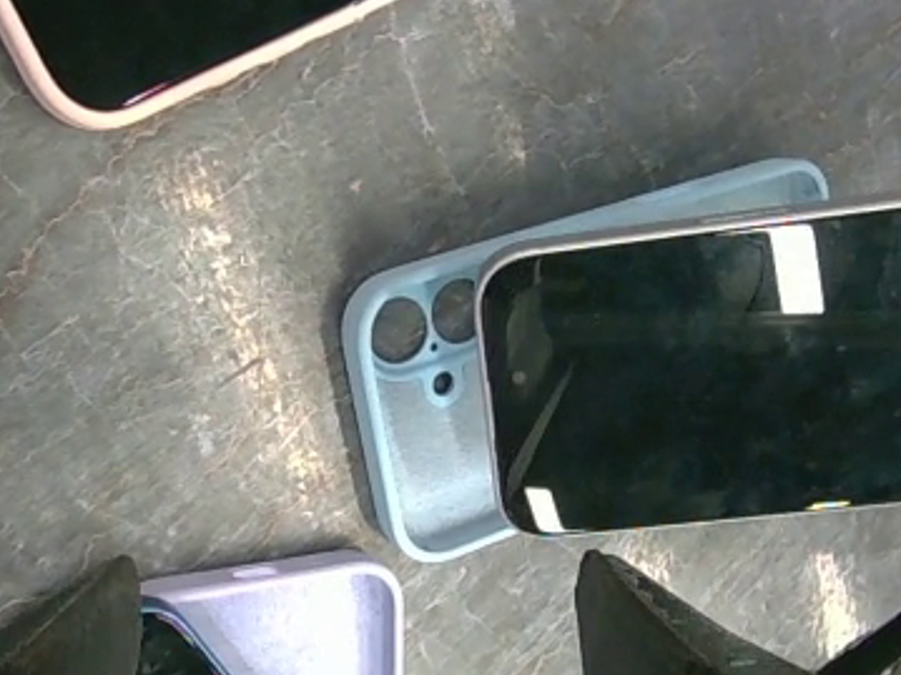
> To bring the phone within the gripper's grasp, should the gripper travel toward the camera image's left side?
No.
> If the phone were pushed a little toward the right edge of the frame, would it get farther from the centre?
Yes.
